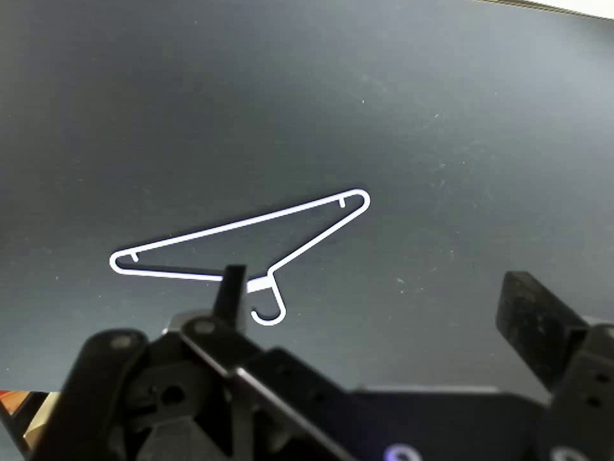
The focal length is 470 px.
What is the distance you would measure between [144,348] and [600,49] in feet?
2.174

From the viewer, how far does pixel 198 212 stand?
64.5 cm

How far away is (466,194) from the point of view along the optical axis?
67.2 cm

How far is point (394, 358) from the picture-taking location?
0.841 meters

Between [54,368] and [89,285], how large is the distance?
0.665ft

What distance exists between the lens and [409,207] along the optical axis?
674mm

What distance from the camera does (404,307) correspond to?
30.58 inches

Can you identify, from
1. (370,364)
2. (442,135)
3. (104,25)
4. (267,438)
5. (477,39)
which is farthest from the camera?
(370,364)

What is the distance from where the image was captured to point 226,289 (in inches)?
5.36

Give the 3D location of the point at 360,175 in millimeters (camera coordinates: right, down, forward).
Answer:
(72, -75, 639)

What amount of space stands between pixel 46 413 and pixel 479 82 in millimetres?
1191

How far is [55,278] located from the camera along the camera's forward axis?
0.679 metres

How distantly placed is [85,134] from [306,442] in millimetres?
584

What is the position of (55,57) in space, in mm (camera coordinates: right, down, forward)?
(-284, -195, 521)

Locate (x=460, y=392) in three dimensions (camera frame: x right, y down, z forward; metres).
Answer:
(0.032, 0.034, 0.099)

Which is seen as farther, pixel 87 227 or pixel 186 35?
pixel 87 227

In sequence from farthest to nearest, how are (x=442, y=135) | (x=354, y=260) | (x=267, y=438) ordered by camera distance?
(x=354, y=260) → (x=442, y=135) → (x=267, y=438)

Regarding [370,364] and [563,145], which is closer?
[563,145]

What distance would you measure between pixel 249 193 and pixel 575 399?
1.867 feet

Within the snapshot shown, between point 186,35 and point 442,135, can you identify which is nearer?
point 186,35

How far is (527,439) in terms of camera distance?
0.085 m

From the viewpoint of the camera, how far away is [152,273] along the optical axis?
27.18 inches

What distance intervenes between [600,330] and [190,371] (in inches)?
4.04
